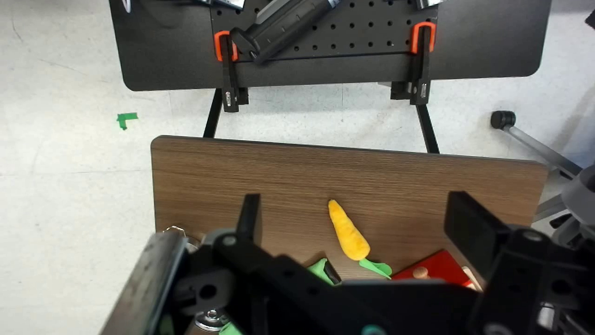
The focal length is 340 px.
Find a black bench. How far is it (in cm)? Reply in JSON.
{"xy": [162, 56], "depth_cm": 50.5}
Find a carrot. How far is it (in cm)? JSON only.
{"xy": [348, 232], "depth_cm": 53.4}
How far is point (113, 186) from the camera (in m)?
1.416
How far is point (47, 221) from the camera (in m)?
1.468
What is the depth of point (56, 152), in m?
1.375
